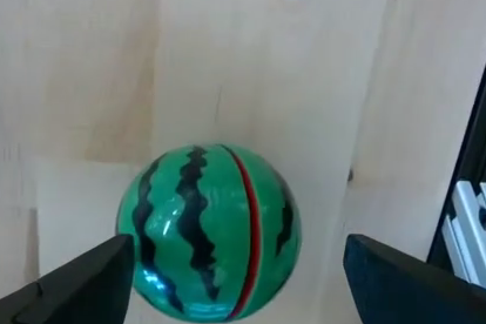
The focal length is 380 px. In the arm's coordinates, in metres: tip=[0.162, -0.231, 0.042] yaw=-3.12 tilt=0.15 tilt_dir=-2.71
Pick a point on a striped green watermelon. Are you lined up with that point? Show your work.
Striped green watermelon: pixel (208, 213)
Spot straight below the gripper: (246, 249)
Gap right in the picture ≈ -0.011 m
Gap up in the picture ≈ 0.011 m
Picture right, in the arm's axes = (cos(yaw), sin(yaw)) = (cos(-3.12), sin(-3.12)) = (-1.000, -0.022)
Picture up, in the arm's axes = (-sin(yaw), cos(yaw)) = (0.022, -1.000)
Move = gap right × picture right + gap up × picture up = -0.011 × (-1.000, -0.022) + 0.011 × (0.022, -1.000) = (0.011, -0.011) m
New position = tip + move = (0.162, -0.231) + (0.011, -0.011) = (0.173, -0.242) m
Distance to move = √(0.011² + (-0.011)²) = 0.016 m
Lined up (within 0.02 m)? 0.016 < 0.02, so yes
